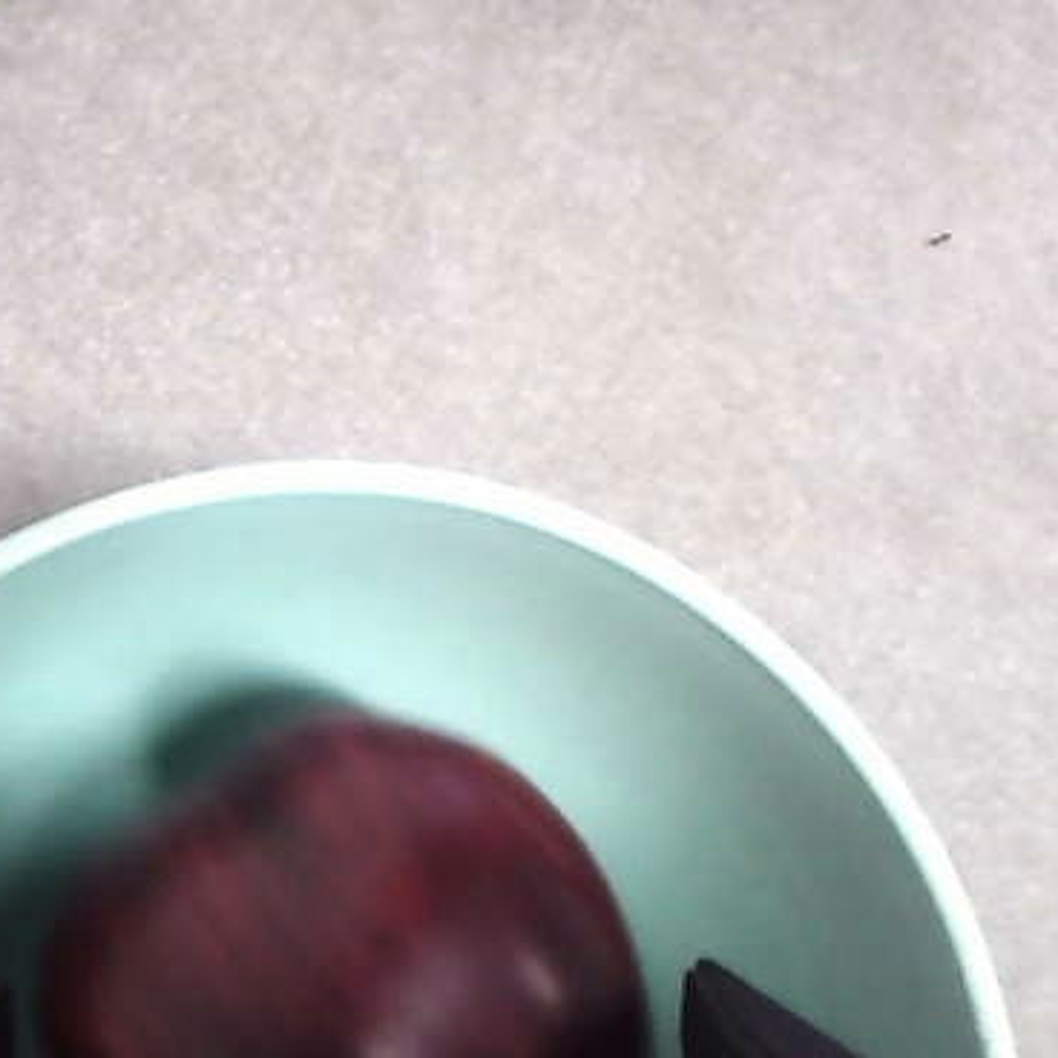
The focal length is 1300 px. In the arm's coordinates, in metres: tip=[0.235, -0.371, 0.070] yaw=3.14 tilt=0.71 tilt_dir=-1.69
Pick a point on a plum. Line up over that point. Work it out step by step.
Plum: at (346, 1019)
Spot straight below the gripper: (362, 1005)
Offset right in the picture ~ -0.004 m
Offset up in the picture ~ -0.003 m
Picture right, in the arm's axes = (cos(yaw), sin(yaw)) = (cos(3.14), sin(3.14)) = (-1.000, 0.002)
Picture up, in the arm's axes = (-sin(yaw), cos(yaw)) = (-0.002, -1.000)
Move = offset right * picture right + offset up * picture up = -0.004 * (-1.000, 0.002) + (-0.003) * (-0.002, -1.000) = (0.004, 0.003) m
Target = tip + move = (0.235, -0.371) + (0.004, 0.003) = (0.239, -0.368) m
Length of the move = sqrt(0.004**2 + 0.003**2) = 0.005 m
Lined up to begin with (within 0.02 m)? 0.005 < 0.02, so yes
